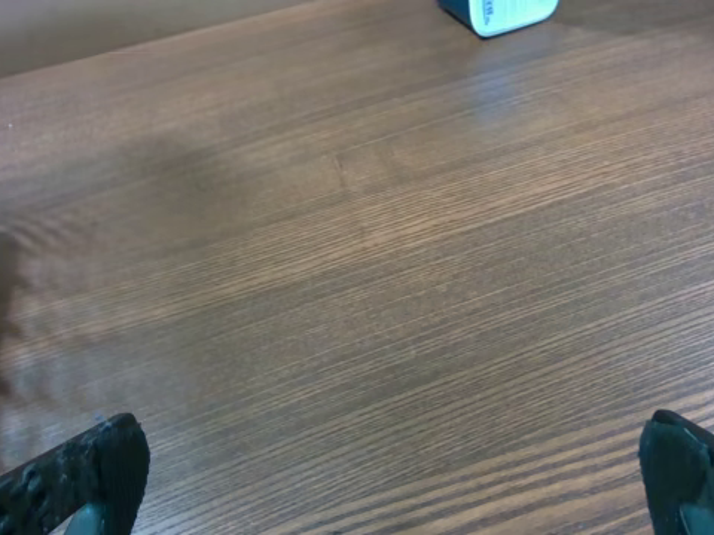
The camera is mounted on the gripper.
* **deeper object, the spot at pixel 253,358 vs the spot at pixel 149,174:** The spot at pixel 149,174.
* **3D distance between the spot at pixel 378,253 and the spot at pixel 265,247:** 7 cm.
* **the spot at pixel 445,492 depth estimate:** 18 cm.
